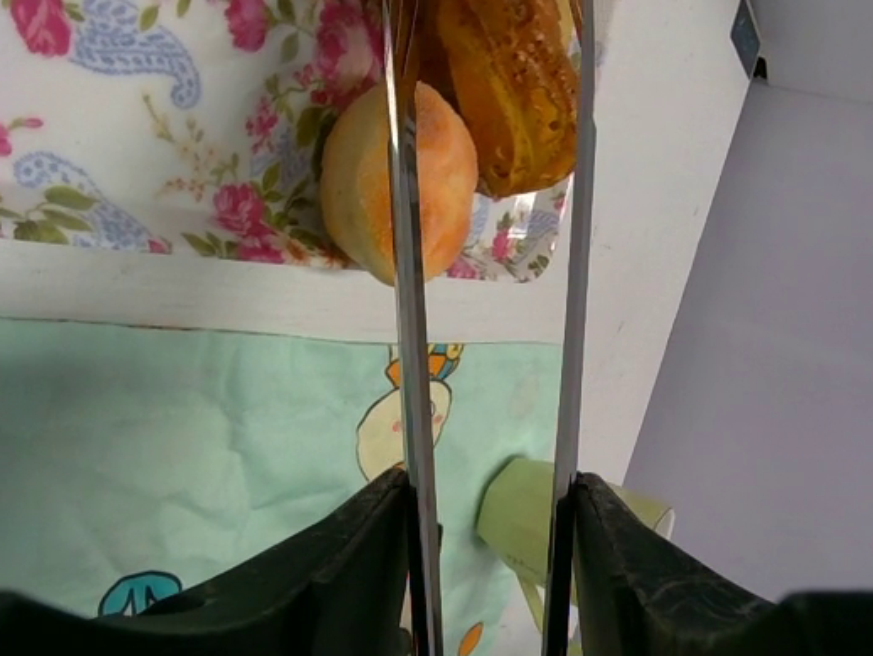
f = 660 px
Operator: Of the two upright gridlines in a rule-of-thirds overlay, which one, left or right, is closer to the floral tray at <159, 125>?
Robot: Left.
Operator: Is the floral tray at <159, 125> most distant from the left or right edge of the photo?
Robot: Right.
